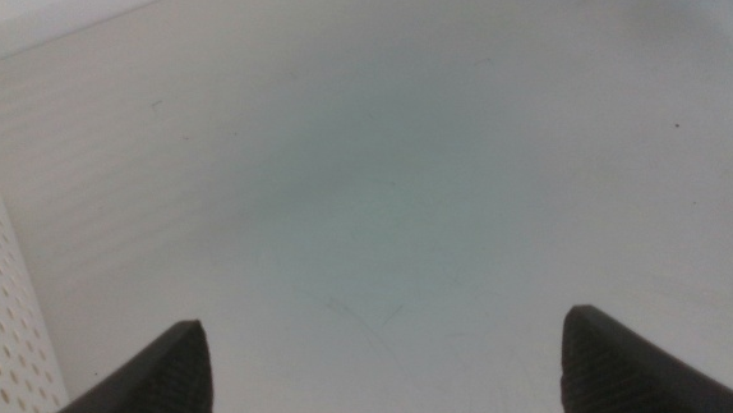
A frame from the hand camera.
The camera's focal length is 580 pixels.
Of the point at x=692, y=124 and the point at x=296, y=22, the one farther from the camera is the point at x=296, y=22.
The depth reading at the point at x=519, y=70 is 0.485 metres.
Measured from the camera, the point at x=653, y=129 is 0.444 metres away.
